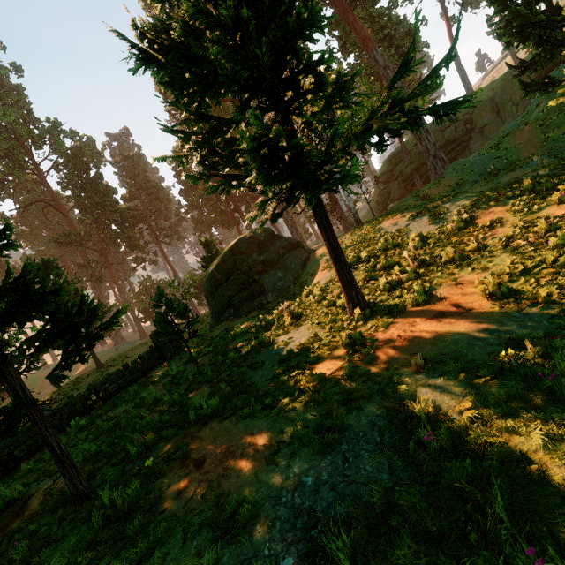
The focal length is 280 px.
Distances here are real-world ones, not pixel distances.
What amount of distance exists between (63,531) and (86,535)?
84 centimetres

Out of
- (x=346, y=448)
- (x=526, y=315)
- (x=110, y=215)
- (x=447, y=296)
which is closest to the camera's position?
(x=346, y=448)

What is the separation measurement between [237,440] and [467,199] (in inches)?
553

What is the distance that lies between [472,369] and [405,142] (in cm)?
4622

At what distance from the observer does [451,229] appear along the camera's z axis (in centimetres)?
1123

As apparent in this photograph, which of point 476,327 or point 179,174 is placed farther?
point 179,174

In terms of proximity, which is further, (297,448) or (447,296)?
(447,296)

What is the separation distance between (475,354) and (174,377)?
1069 centimetres

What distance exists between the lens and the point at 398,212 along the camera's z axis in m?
17.1

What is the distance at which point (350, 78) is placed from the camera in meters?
9.46

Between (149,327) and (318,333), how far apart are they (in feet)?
189

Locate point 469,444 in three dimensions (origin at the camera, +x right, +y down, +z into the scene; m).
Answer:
(2.15, 1.87, 3.26)

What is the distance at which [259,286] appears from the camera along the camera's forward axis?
1877 centimetres

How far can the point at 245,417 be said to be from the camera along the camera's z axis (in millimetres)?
5344

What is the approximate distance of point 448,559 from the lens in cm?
227

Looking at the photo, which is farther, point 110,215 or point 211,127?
point 110,215

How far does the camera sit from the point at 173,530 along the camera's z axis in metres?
3.36

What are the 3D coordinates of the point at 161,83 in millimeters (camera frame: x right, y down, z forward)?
(-3409, -5632, 7992)

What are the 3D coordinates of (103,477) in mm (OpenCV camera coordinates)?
(-3354, 3653, 5301)

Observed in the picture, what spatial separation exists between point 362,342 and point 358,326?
1.16 meters

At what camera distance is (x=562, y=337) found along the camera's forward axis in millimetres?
4410

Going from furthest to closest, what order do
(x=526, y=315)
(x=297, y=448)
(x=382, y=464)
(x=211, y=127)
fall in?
1. (x=211, y=127)
2. (x=526, y=315)
3. (x=297, y=448)
4. (x=382, y=464)

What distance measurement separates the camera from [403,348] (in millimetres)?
5824
